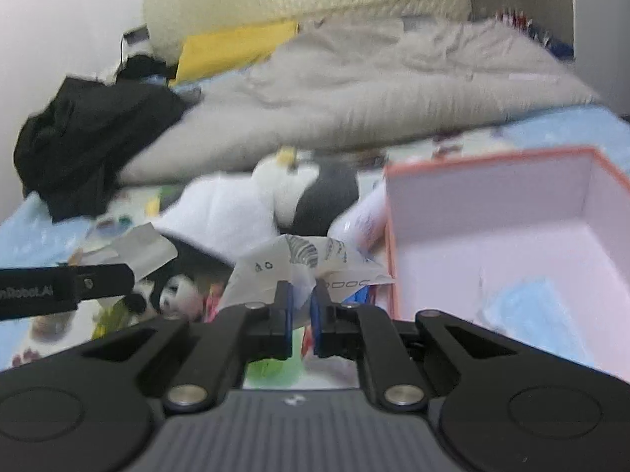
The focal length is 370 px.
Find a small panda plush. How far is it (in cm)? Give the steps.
Location: (306, 194)
Opposite edges: (255, 182), (348, 207)
Apparent span = sqrt((348 - 255)^2 + (207 - 182)^2) = 96 px
Real span: about 13.1 cm
Depth = focal length * real span / apparent span = 370 * 13.1 / 96 = 50.5 cm
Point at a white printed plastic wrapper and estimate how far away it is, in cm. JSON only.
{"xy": [297, 259], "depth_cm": 14.7}
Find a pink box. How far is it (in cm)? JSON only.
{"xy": [475, 226], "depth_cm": 46.4}
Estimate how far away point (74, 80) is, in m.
1.095
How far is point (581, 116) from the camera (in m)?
0.676
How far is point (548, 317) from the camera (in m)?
0.320
